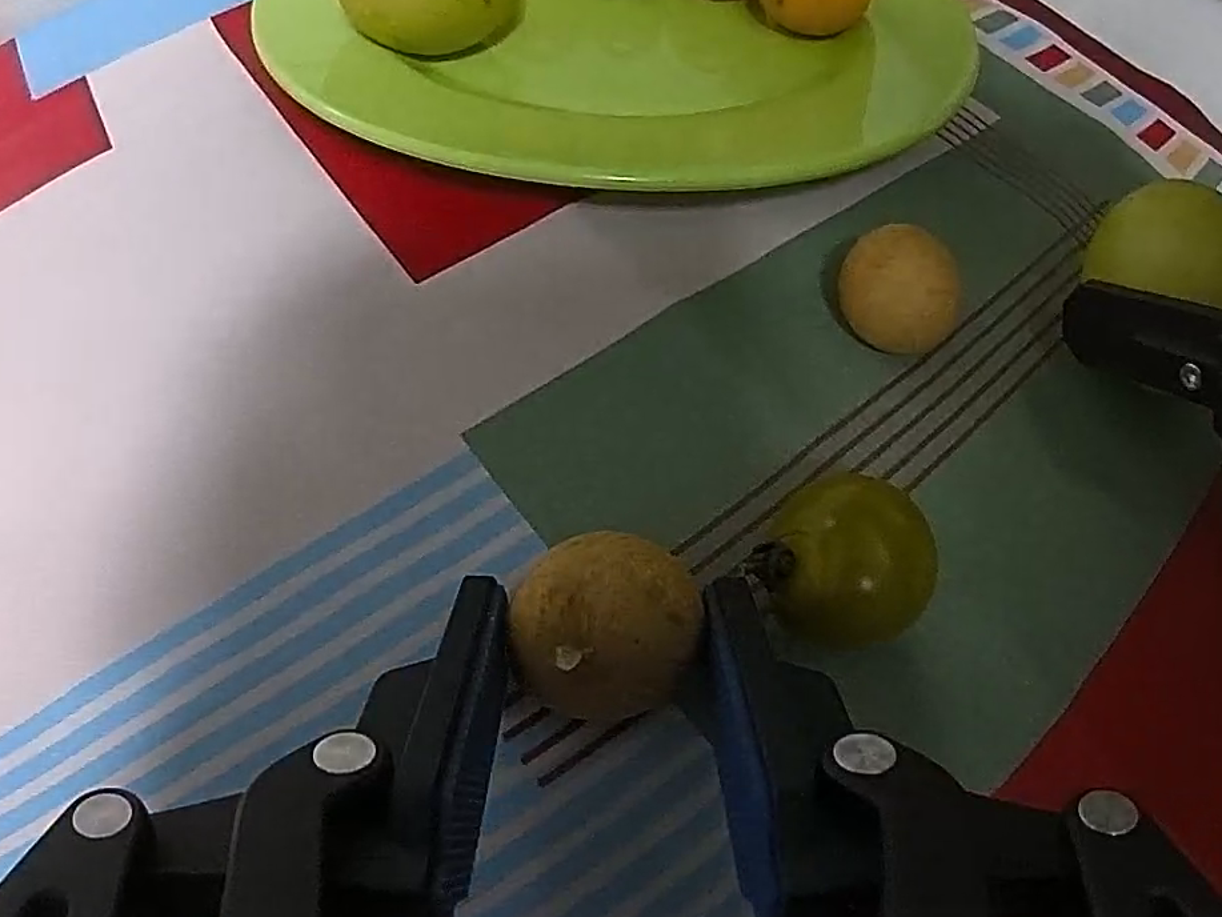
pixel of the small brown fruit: (605,640)
